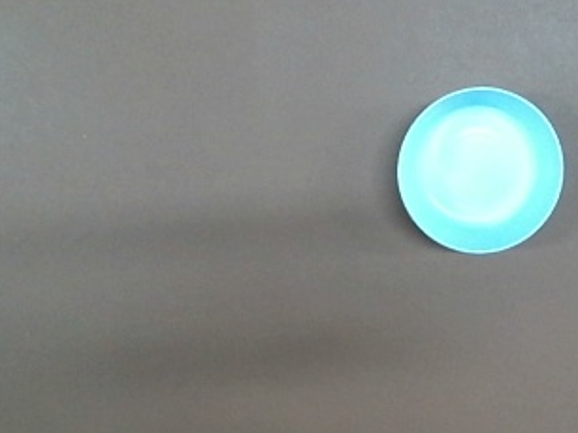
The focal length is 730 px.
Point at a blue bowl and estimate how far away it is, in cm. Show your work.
Position in the image: (481, 172)
Opposite edges: (396, 170), (563, 170)
Size in the image = 563 − 396 = 167 px
Actual size ≈ 12.4 cm
Depth = focal length × actual size / size in the image = 730 × 12.4 / 167 = 54.2 cm
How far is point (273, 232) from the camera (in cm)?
58.6
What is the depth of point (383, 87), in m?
0.554
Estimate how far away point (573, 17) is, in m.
0.536
